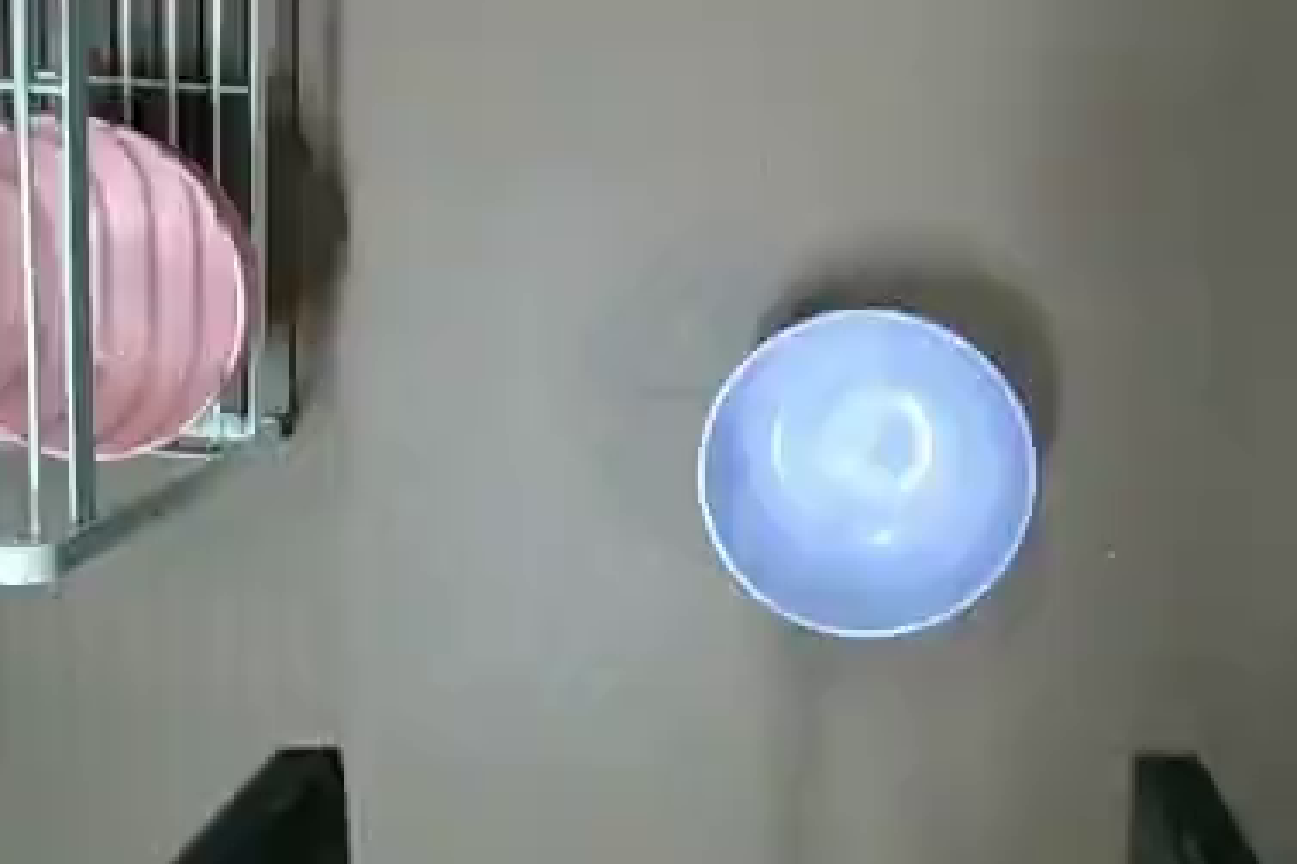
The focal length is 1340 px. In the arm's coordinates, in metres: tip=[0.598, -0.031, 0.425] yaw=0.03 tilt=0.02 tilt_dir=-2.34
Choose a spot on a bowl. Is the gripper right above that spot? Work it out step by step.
Bowl: at (868, 469)
Where the gripper would land: (829, 329)
Gap right in the picture ≈ 0.016 m
Gap up in the picture ≈ -0.065 m
Picture right, in the arm's axes = (cos(yaw), sin(yaw)) = (cos(0.03), sin(0.03)) = (1.000, 0.030)
Picture up, in the arm's axes = (-sin(yaw), cos(yaw)) = (-0.030, 1.000)
Move = gap right × picture right + gap up × picture up = 0.016 × (1.000, 0.030) + (-0.065) × (-0.030, 1.000) = (0.018, -0.065) m
New position = tip + move = (0.598, -0.031) + (0.018, -0.065) = (0.616, -0.096) m
Length of the move = √(0.018² + (-0.065)²) = 0.067 m
Lined up (within 0.02 m)? 0.067 ≥ 0.02, so no
